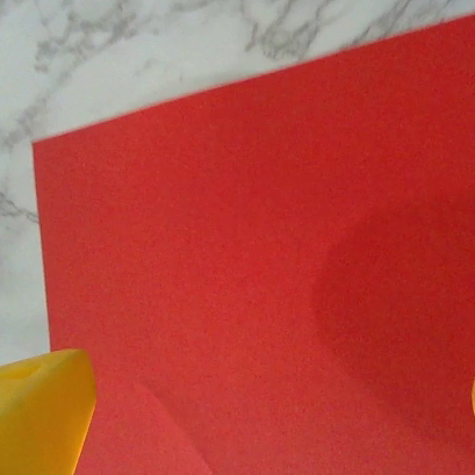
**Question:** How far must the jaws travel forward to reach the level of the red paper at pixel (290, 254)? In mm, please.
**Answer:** 41 millimetres

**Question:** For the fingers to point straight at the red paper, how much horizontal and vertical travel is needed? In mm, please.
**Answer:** right 1 millimetre; up 4 millimetres

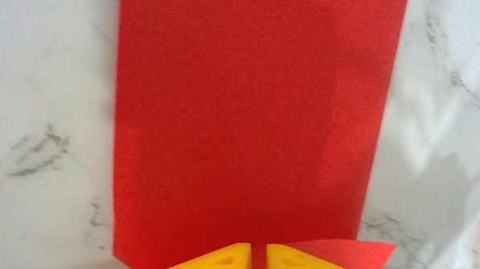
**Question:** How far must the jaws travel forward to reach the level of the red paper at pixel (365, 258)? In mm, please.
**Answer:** 20 millimetres

